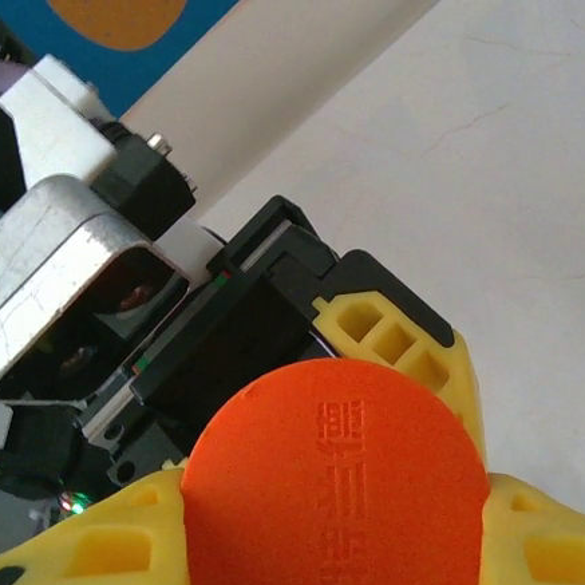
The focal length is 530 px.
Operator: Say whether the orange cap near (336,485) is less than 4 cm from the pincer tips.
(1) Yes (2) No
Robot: 1
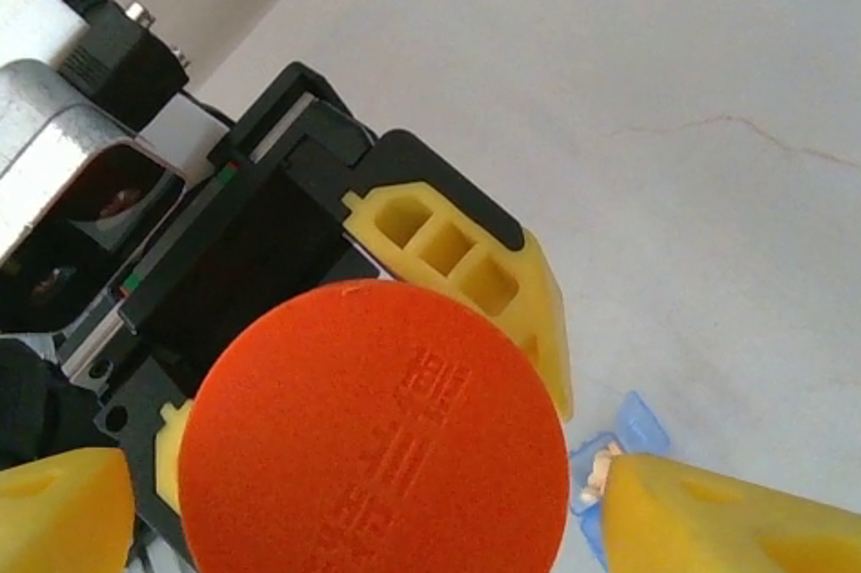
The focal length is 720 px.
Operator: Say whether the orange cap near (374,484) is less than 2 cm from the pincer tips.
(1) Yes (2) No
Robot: 1
